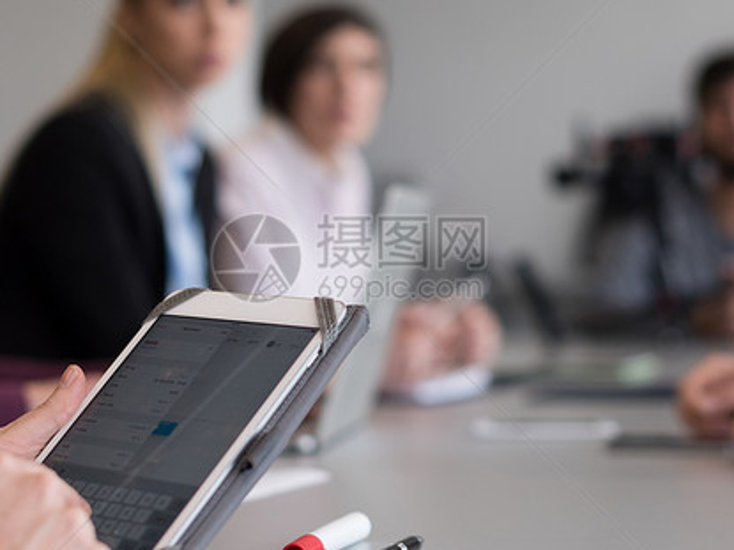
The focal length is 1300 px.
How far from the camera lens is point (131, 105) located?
6.04 feet

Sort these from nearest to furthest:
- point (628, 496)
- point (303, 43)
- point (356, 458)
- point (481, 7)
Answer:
point (628, 496) < point (356, 458) < point (303, 43) < point (481, 7)

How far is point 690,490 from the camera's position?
3.73ft

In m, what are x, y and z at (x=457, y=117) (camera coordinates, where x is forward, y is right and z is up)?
(4.44, 0.31, 0.54)

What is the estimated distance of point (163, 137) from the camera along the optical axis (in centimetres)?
185

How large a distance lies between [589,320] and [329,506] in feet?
7.08

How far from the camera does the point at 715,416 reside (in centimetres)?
145

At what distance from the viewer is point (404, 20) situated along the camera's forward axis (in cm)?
464

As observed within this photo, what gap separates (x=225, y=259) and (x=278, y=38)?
2.00 meters

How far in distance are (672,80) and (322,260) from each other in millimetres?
3903

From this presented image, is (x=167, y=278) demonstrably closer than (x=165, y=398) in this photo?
No

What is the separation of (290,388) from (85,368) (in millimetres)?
157

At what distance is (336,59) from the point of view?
274 centimetres

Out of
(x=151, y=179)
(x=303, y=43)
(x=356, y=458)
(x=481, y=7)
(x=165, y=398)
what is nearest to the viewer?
(x=165, y=398)

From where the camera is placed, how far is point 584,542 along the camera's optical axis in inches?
35.8

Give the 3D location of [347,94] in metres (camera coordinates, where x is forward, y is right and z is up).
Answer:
(2.74, -0.04, 0.38)

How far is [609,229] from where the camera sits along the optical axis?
12.7 ft

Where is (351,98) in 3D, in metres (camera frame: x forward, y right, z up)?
(2.74, -0.03, 0.37)

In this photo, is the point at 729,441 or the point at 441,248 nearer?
the point at 441,248

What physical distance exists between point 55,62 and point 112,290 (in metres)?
1.34

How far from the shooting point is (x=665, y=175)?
3.11m

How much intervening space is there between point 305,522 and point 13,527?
34cm

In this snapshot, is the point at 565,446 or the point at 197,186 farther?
the point at 197,186
